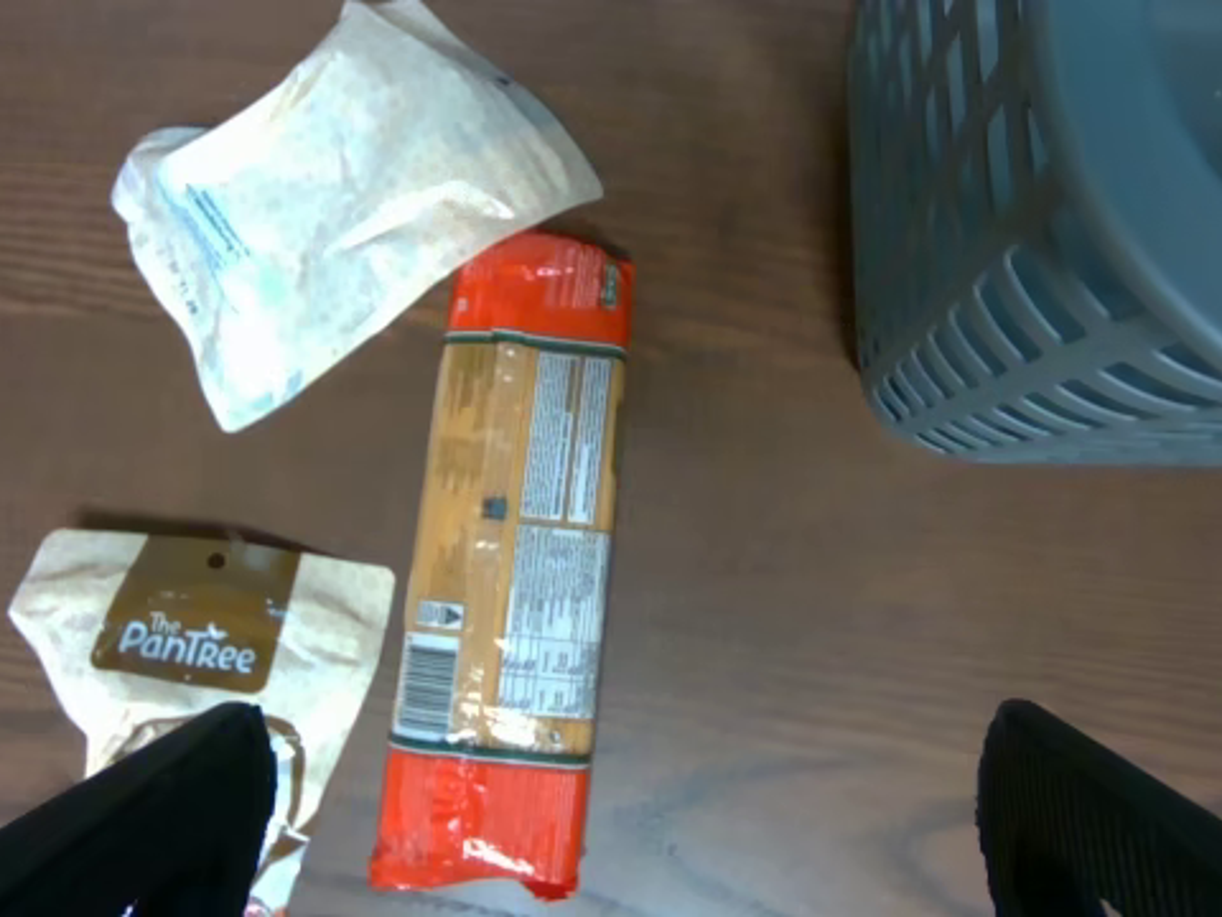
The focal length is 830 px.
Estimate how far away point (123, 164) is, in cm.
39.2
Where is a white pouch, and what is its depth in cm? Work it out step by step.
Pixel: (304, 212)
Edges: (164, 302), (507, 77)
Size in pixels = √((507 - 164)² + (302 - 77)²) = 410 px
Actual size ≈ 19.8 cm
Distance from the camera = focal length · actual size / size in pixels = 830 · 19.8 / 410 = 40.1 cm
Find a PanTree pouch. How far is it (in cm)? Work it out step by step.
Pixel: (174, 625)
Edges: (20, 632), (340, 751)
Size in pixels = √((340 - 20)² + (751 - 632)²) = 341 px
Actual size ≈ 14.1 cm
Distance from the camera = focal length · actual size / size in pixels = 830 · 14.1 / 341 = 34.3 cm
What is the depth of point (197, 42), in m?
0.433
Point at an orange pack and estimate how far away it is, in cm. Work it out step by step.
Pixel: (484, 793)
Edges: (417, 554), (603, 579)
Size in pixels = √((603 - 417)² + (579 - 554)²) = 188 px
Actual size ≈ 8.3 cm
Distance from the camera = focal length · actual size / size in pixels = 830 · 8.3 / 188 = 36.6 cm
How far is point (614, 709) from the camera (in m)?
0.377
